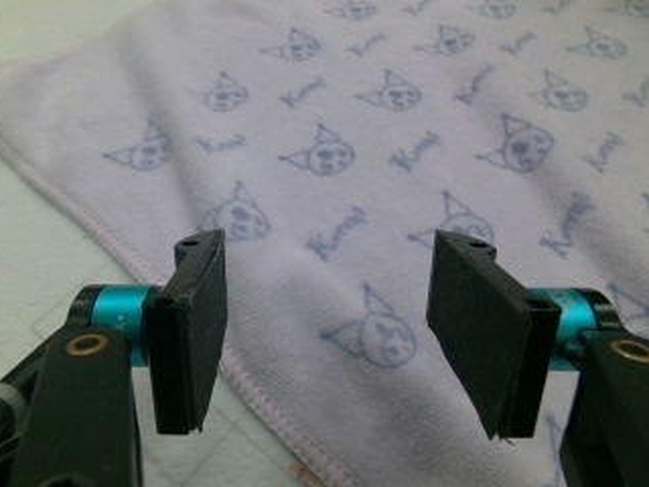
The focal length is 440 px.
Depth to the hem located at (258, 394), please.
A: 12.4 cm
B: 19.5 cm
A
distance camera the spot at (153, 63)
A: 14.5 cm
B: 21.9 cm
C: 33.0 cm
B
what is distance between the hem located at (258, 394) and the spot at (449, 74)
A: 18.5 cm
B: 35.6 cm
A
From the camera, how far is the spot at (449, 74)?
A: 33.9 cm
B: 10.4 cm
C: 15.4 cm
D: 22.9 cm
D
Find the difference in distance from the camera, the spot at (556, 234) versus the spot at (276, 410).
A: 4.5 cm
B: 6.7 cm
A
